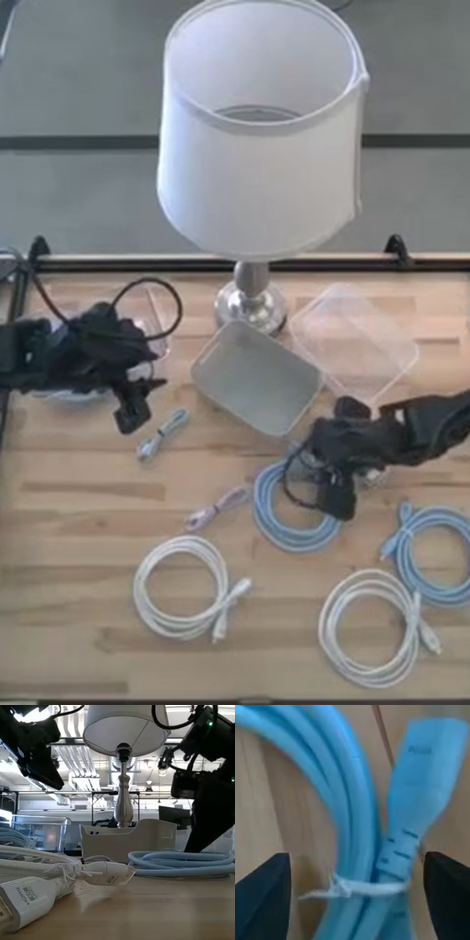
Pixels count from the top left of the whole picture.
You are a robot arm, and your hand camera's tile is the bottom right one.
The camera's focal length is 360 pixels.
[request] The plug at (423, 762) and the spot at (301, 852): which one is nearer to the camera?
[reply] plug at (423, 762)
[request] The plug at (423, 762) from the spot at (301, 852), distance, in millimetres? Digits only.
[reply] 51
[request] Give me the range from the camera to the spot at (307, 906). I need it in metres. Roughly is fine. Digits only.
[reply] 0.12
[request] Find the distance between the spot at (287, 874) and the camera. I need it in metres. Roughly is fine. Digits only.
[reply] 0.10
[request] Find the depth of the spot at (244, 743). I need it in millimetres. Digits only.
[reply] 132
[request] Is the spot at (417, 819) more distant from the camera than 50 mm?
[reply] Yes.
